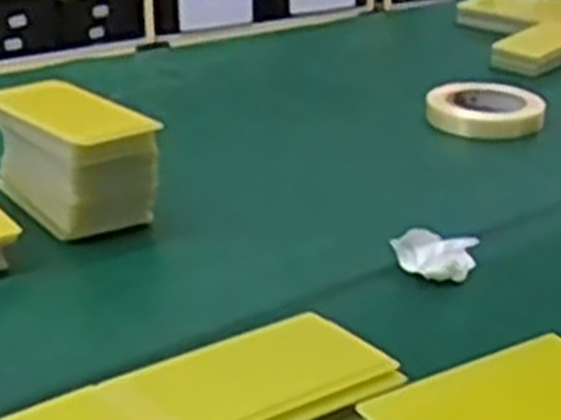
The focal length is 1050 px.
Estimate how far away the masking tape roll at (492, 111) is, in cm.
112.4
